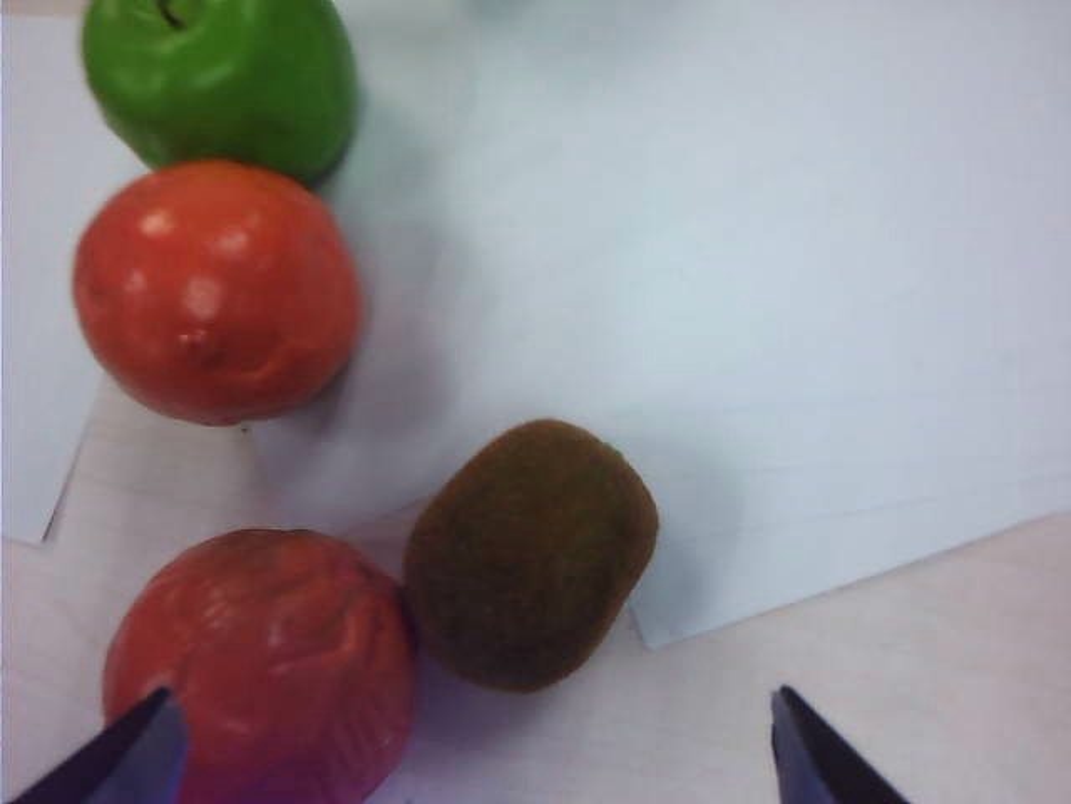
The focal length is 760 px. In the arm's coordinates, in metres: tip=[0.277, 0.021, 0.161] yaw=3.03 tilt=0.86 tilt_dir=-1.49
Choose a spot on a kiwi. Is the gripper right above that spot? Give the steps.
Kiwi: pixel (531, 553)
Going straight down, the gripper lands at: (616, 657)
Gap right in the image ≈ -0.014 m
Gap up in the image ≈ 0.025 m
Image right, in the arm's axes = (cos(yaw), sin(yaw)) = (cos(3.03), sin(3.03)) = (-0.994, 0.111)
Image up, in the arm's axes = (-sin(yaw), cos(yaw)) = (-0.111, -0.994)
Move = gap right × image right + gap up × image up = -0.014 × (-0.994, 0.111) + 0.025 × (-0.111, -0.994) = (0.011, -0.026) m
New position = tip + move = (0.277, 0.021) + (0.011, -0.026) = (0.288, -0.005) m
Distance to move = √(0.011² + (-0.026)²) = 0.028 m
Lined up (within 0.02 m)? 0.028 ≥ 0.02, so no
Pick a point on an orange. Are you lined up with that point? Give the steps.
Orange: pixel (260, 660)
Going straight down, the gripper lands at: (616, 657)
Gap right in the image ≈ -0.069 m
Gap up in the image ≈ -0.001 m
Image right, in the arm's axes = (cos(yaw), sin(yaw)) = (cos(3.03), sin(3.03)) = (-0.994, 0.111)
Image up, in the arm's axes = (-sin(yaw), cos(yaw)) = (-0.111, -0.994)
Move = gap right × image right + gap up × image up = -0.069 × (-0.994, 0.111) + (-0.001) × (-0.111, -0.994) = (0.069, -0.007) m
New position = tip + move = (0.277, 0.021) + (0.069, -0.007) = (0.346, 0.014) m
Distance to move = √(0.069² + (-0.007)²) = 0.069 m
Lined up (within 0.02 m)? 0.069 ≥ 0.02, so no
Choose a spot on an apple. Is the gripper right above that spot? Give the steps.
Apple: pixel (226, 76)
Going straight down, the gripper lands at: (616, 657)
Gap right in the image ≈ -0.100 m
Gap up in the image ≈ 0.155 m
Image right, in the arm's axes = (cos(yaw), sin(yaw)) = (cos(3.03), sin(3.03)) = (-0.994, 0.111)
Image up, in the arm's axes = (-sin(yaw), cos(yaw)) = (-0.111, -0.994)
Move = gap right × image right + gap up × image up = -0.100 × (-0.994, 0.111) + 0.155 × (-0.111, -0.994) = (0.082, -0.165) m
New position = tip + move = (0.277, 0.021) + (0.082, -0.165) = (0.359, -0.144) m
Distance to move = √(0.082² + (-0.165)²) = 0.184 m
Lined up (within 0.02 m)? 0.184 ≥ 0.02, so no
